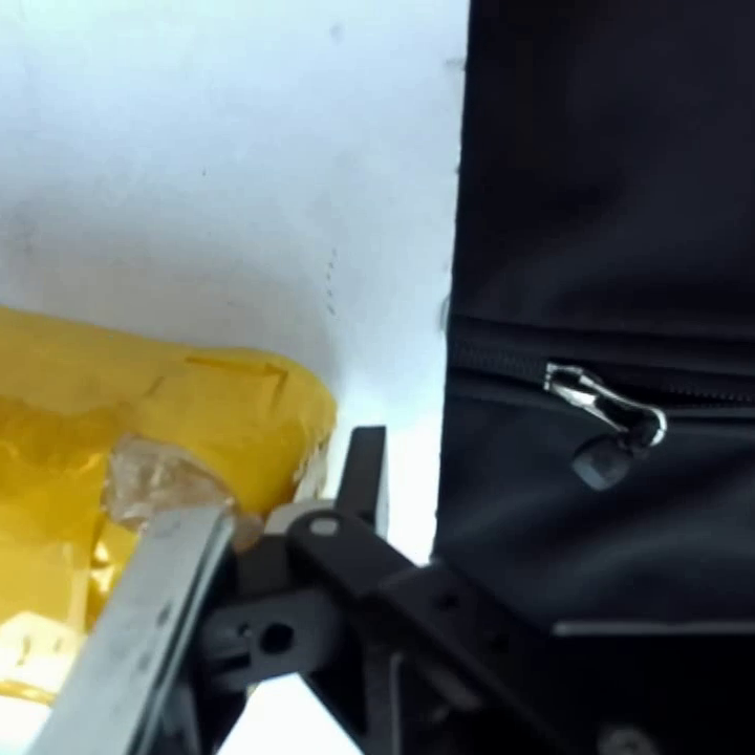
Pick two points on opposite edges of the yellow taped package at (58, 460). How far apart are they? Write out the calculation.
True span ≈ 7.2 cm
Edges: (19, 695), (81, 324)
Span in pixels = √((81 - 19)² + (695 - 324)²) = 376 px
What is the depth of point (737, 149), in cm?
15.9
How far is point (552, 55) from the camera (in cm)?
15.5
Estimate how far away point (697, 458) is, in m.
0.18
